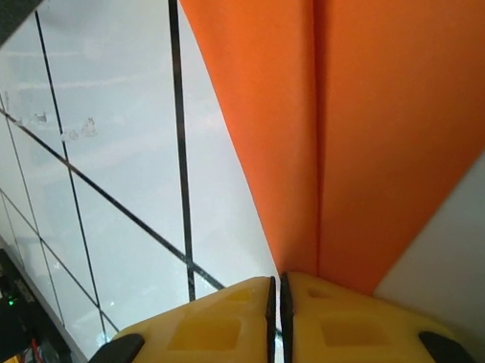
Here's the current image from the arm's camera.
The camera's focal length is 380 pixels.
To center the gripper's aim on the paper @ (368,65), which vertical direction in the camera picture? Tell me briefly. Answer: Up, toward the paper @ (368,65).
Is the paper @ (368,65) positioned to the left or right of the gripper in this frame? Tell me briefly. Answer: The paper @ (368,65)? right.
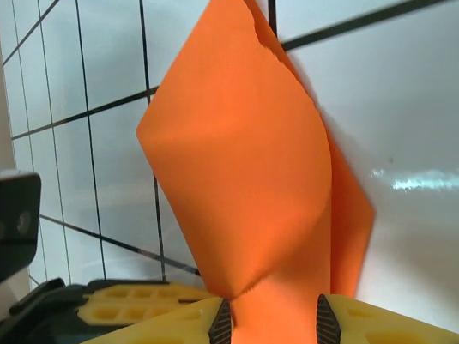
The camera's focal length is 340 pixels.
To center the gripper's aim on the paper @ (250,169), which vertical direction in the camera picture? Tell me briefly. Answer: Up, toward the paper @ (250,169).
